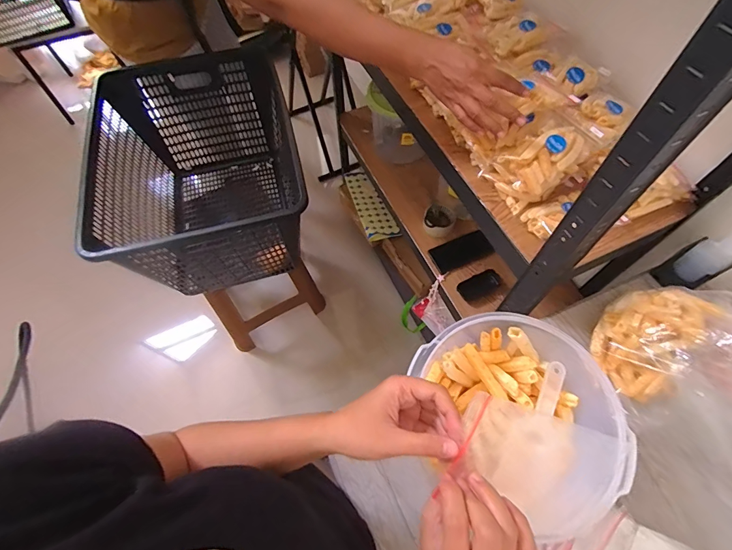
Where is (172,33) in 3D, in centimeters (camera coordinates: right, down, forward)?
(-49.0, -61.1, 93.9)

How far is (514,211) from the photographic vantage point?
61.4cm

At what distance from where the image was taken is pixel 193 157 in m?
1.186

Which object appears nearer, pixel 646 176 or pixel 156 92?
pixel 646 176

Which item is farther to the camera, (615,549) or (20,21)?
(20,21)

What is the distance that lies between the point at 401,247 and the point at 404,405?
42.40 inches

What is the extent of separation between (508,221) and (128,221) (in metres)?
0.831

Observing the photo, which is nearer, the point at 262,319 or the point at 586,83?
the point at 586,83

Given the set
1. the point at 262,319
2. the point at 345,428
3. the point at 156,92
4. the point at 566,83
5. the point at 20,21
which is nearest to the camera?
the point at 345,428

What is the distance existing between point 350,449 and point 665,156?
38.8 centimetres

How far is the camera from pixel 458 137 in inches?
27.05

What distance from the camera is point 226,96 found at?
1.077m

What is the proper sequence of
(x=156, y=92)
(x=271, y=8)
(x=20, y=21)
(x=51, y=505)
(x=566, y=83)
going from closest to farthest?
1. (x=51, y=505)
2. (x=271, y=8)
3. (x=566, y=83)
4. (x=156, y=92)
5. (x=20, y=21)

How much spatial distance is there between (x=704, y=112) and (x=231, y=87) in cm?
108.5

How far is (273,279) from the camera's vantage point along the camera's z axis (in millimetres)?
1699

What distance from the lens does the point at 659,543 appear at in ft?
1.551

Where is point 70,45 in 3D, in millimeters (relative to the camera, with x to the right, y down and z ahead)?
(-1652, -1283, 2074)

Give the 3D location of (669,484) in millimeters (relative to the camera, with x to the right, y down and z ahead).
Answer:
(413, 285, 505)

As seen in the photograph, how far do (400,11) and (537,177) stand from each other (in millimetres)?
494

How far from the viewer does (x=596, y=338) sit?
0.574 meters

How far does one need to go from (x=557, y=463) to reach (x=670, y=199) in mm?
466

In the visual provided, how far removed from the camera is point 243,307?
174.5cm

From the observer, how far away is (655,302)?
0.530 meters
